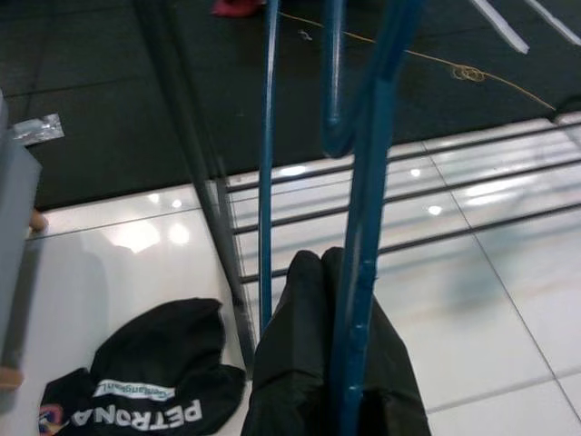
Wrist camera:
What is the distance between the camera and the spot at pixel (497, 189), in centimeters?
89.0 cm
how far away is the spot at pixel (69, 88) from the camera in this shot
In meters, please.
1.020 m
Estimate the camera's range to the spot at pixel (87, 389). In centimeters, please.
60.7 cm
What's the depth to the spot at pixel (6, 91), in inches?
39.5 in
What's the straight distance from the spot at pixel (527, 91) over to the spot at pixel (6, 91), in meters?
1.466 m
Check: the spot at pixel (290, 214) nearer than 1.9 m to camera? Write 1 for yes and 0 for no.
1
